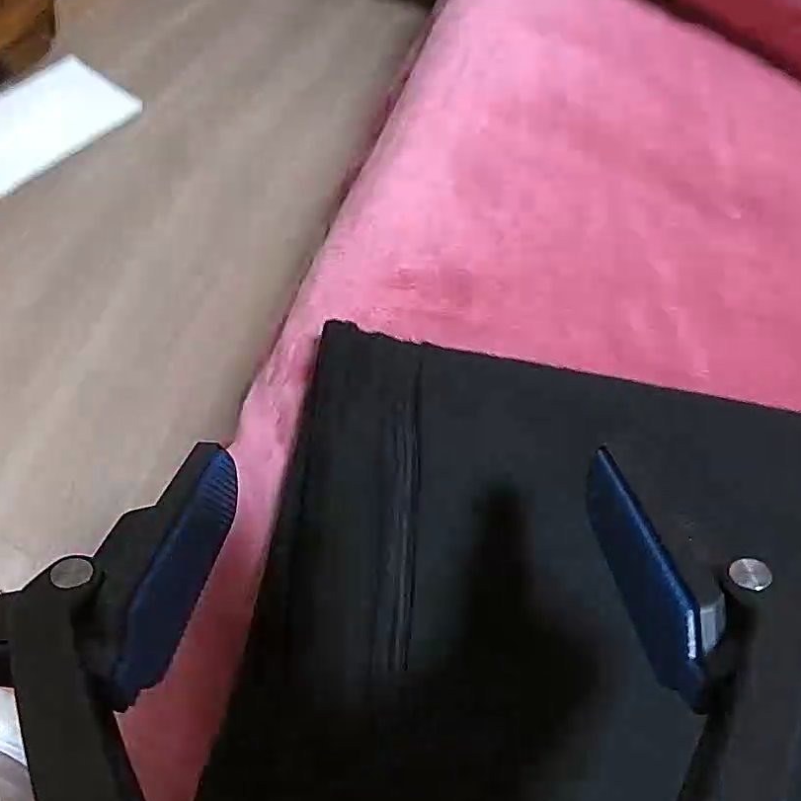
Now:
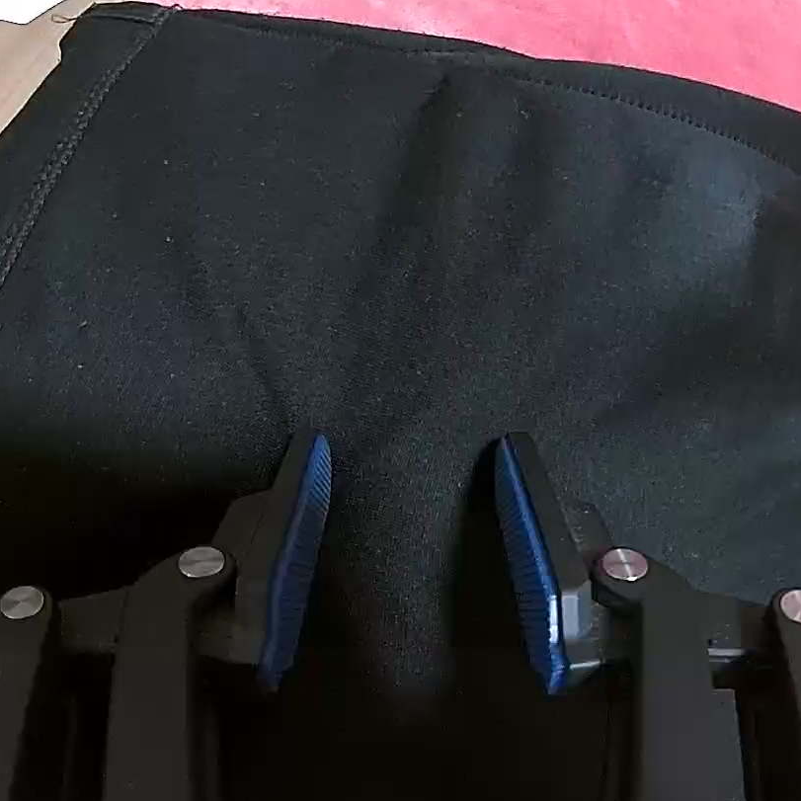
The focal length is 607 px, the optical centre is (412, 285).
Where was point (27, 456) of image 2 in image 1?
out of view
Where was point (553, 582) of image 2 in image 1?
on the gripper
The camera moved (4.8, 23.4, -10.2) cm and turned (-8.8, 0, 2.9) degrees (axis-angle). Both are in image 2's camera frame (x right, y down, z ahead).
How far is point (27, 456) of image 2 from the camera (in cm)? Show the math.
Same point in image 1: out of view, so can't triangulate
Depth by eye ≈ 9.5 cm
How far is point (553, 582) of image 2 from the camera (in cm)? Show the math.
Same point in image 1: it moves with the camera, so can't triangulate
Depth by eye ≈ 7.2 cm
